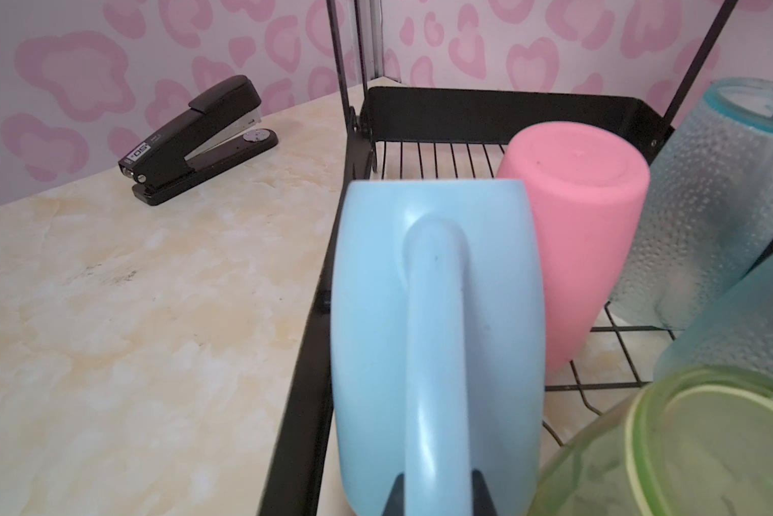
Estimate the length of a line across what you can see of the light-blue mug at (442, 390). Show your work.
Real span ≈ 6.6 cm
Edge pixels: (333, 390), (542, 390)
Span in pixels = 542 − 333 = 209 px
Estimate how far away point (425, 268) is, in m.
0.083
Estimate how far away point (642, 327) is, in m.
0.220
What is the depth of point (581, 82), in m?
0.405
